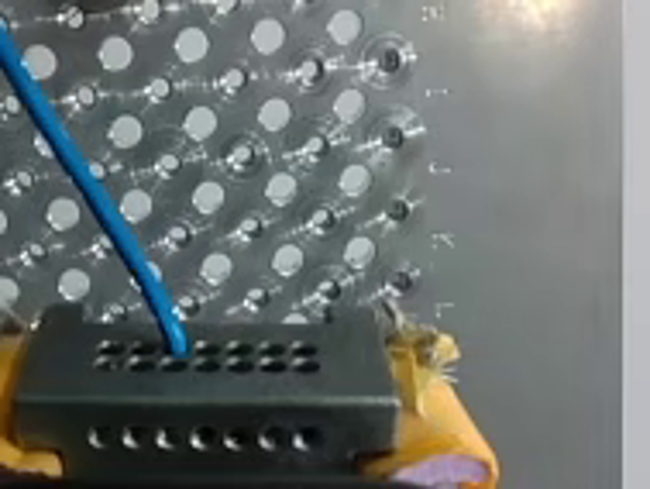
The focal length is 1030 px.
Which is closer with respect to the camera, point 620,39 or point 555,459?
point 620,39

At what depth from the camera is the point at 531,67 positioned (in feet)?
0.940

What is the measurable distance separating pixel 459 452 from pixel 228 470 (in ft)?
0.087

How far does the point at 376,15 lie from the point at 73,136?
0.086m

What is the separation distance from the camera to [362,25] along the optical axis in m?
0.278

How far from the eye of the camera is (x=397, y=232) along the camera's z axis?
0.291 metres

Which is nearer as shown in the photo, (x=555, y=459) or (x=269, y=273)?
(x=269, y=273)

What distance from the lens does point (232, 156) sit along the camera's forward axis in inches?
11.04

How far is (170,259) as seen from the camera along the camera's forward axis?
284 mm

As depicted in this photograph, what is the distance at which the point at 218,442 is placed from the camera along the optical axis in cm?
11.7

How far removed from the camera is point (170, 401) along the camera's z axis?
0.114 m

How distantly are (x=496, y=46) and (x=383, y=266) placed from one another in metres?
0.066

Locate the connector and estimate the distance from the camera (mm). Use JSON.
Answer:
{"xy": [197, 377], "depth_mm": 118}

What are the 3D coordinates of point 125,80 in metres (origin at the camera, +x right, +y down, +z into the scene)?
(-0.053, -0.043, 0.272)

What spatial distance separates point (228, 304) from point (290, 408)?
0.175 meters

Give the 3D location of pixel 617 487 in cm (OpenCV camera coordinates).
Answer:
(8.7, 7.3, 31.9)

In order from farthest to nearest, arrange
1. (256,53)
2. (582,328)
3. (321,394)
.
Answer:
(582,328), (256,53), (321,394)

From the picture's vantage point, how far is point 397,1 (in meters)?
0.278
